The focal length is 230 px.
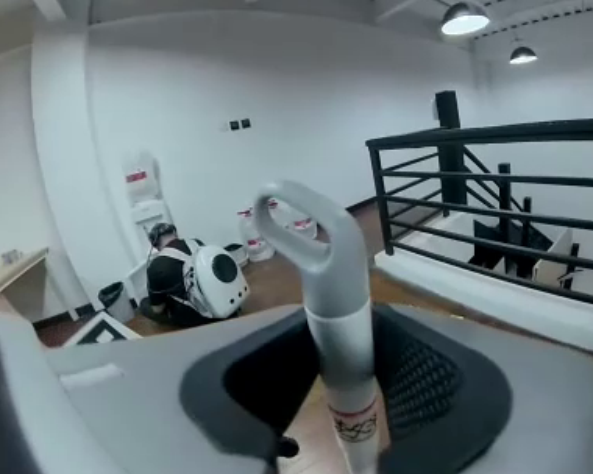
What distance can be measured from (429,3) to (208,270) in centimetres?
458.9

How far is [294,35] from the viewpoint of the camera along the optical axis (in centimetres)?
212.4

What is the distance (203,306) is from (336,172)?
7.181ft

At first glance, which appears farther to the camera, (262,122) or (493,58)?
(493,58)

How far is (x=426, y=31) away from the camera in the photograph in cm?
277.0

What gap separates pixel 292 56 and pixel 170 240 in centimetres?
227.1

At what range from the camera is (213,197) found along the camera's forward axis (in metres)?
2.427

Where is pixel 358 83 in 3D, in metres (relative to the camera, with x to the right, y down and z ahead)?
(0.757, -2.034, 2.627)

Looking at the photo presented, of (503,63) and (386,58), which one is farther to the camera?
(503,63)

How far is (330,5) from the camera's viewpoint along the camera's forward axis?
2.095 metres

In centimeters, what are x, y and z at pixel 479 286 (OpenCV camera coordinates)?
(101.3, 33.1, 110.7)

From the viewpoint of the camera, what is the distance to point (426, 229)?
1310 millimetres

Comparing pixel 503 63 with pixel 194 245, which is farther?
pixel 503 63

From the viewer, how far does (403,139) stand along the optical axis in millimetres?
1168

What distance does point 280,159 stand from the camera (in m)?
2.575

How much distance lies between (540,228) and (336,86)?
5538mm

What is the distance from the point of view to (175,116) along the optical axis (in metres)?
2.029
